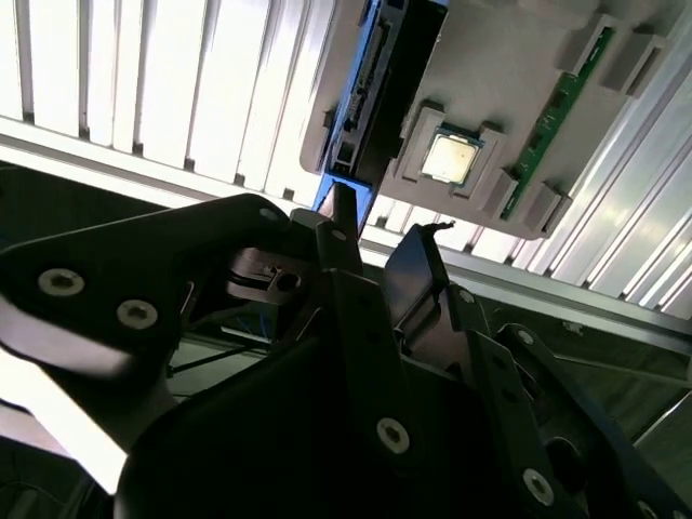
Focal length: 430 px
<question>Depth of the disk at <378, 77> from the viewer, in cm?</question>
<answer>Approximately 15 cm</answer>
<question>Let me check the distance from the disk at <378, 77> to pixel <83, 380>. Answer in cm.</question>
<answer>Approximately 13 cm</answer>
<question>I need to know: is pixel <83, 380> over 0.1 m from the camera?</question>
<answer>No</answer>
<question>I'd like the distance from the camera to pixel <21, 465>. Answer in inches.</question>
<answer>Approximately 70 in</answer>
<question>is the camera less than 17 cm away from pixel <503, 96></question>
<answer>No</answer>
